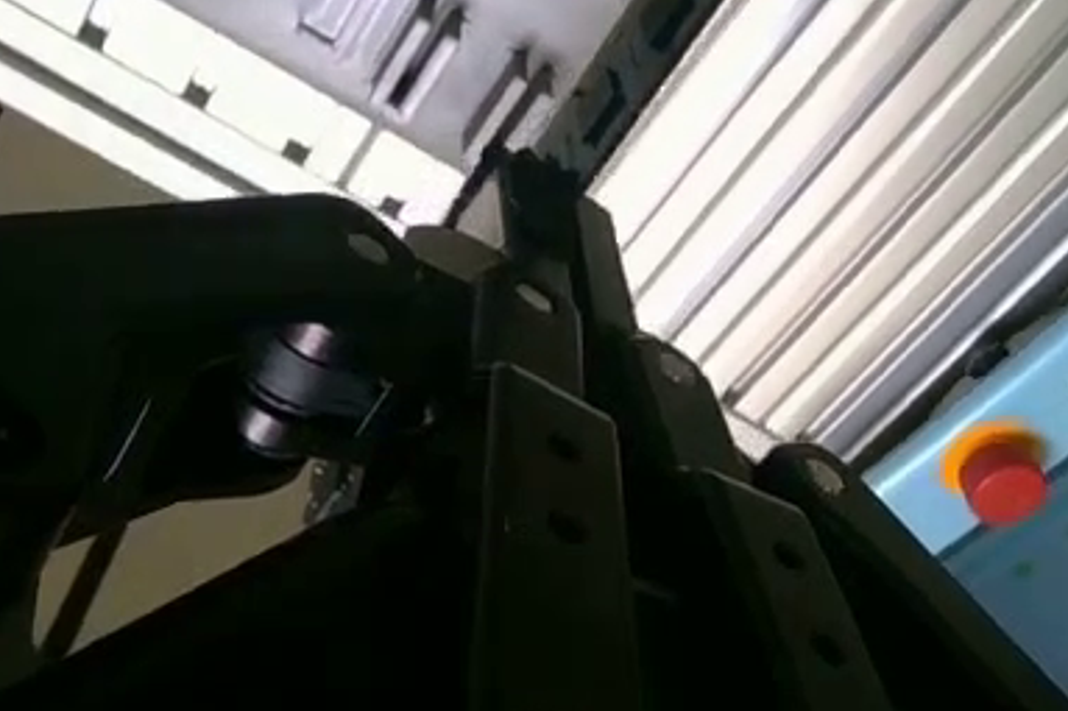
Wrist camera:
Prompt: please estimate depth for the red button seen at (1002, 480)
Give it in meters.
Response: 0.39

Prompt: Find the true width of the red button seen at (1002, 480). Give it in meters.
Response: 0.03

